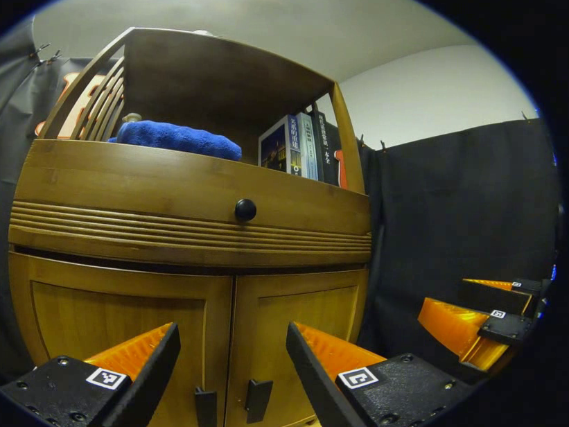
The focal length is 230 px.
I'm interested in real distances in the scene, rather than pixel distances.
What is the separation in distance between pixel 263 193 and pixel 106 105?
0.492 meters

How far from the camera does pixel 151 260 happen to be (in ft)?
0.607

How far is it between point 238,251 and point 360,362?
186mm

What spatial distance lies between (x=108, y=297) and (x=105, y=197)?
0.116m

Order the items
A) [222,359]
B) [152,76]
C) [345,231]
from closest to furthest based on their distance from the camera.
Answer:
[222,359]
[345,231]
[152,76]

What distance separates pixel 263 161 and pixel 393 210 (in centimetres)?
75.8

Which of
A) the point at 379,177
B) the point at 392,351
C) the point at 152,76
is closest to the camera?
the point at 152,76

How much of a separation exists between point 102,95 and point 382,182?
1249 mm

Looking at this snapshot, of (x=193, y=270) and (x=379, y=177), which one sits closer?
(x=193, y=270)

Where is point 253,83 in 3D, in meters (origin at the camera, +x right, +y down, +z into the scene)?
(-0.067, -0.438, 0.550)

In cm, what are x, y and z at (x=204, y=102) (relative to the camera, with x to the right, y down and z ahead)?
(-23.7, -41.8, 60.5)

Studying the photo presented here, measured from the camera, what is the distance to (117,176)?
0.180m

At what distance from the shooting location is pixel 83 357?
0.111 meters

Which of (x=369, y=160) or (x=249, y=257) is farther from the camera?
(x=369, y=160)

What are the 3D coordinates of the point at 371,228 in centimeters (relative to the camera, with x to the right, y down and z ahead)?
(16.5, 3.0, 39.5)

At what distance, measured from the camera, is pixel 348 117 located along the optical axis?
0.519 m

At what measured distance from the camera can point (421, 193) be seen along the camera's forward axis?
91.6 cm

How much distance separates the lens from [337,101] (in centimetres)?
54.1

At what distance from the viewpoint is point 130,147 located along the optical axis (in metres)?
0.194

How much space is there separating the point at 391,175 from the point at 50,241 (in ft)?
4.241

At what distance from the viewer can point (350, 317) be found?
1.174ft

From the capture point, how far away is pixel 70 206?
0.142m

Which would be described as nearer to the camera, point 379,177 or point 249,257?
point 249,257
